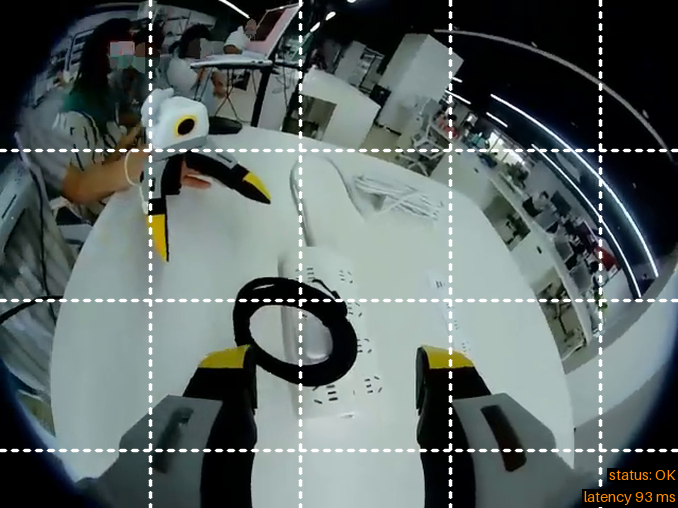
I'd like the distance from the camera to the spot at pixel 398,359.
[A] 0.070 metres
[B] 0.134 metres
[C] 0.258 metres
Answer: [C]
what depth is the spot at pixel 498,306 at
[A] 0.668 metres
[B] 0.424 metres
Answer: [B]
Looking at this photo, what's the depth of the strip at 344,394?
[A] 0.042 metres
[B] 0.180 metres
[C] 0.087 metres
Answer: [B]
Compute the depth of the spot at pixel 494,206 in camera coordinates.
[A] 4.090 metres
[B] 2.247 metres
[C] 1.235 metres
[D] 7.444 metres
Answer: [B]
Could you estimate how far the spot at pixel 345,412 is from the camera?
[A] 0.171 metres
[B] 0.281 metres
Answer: [A]
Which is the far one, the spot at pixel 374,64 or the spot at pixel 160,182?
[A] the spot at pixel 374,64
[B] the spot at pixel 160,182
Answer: [A]
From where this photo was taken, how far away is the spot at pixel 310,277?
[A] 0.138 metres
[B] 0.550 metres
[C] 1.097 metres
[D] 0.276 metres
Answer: [D]
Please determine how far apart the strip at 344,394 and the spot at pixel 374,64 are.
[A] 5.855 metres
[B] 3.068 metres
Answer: [A]
